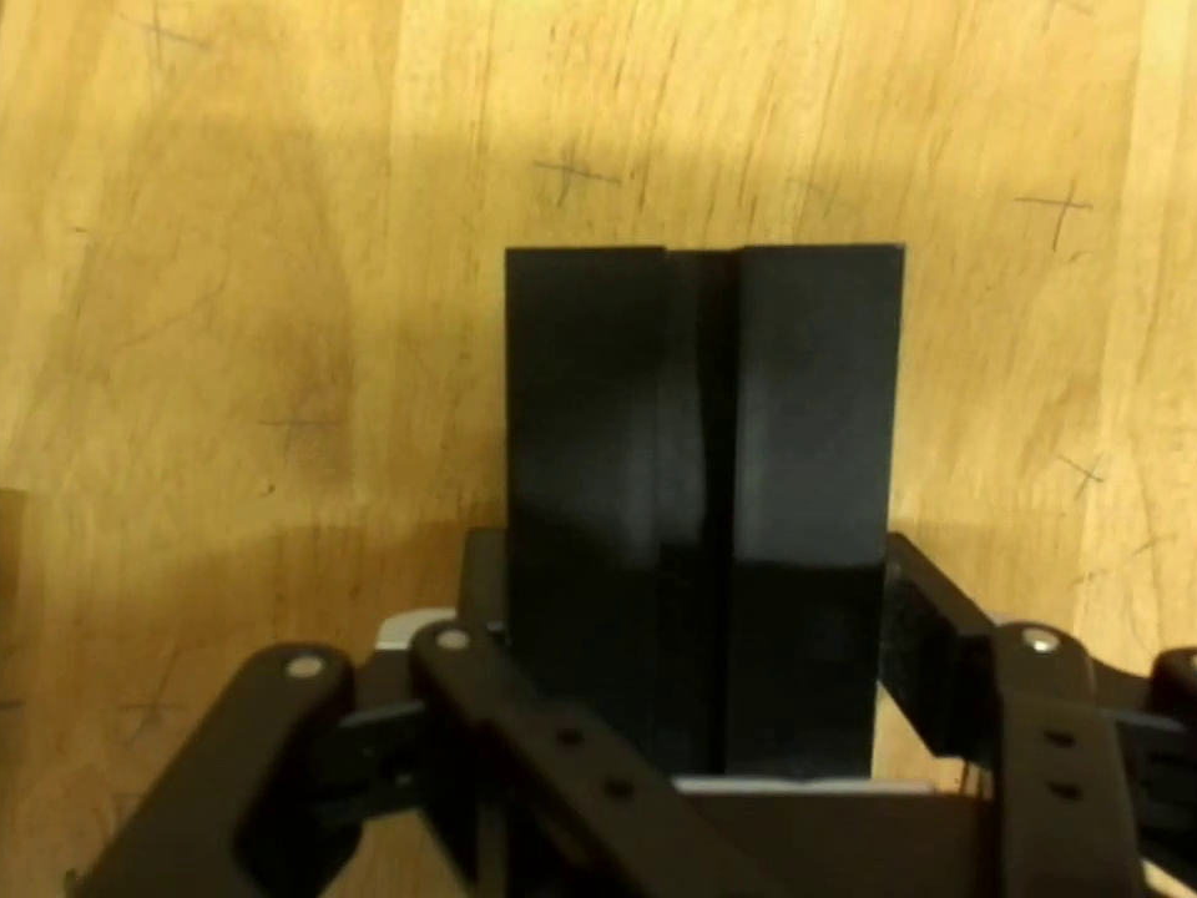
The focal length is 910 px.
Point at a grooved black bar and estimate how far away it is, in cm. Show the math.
Position in the image: (822, 291)
Edges: (734, 505), (885, 513)
Size in pixels = √((885 − 734)² + (513 − 505)²) = 151 px
Physical size ≈ 2.5 cm
Depth = focal length × physical size ÷ size in pixels = 910 × 2.5 ÷ 151 = 15.1 cm
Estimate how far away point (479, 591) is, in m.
0.137
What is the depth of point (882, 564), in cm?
15.1
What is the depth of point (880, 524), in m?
0.151
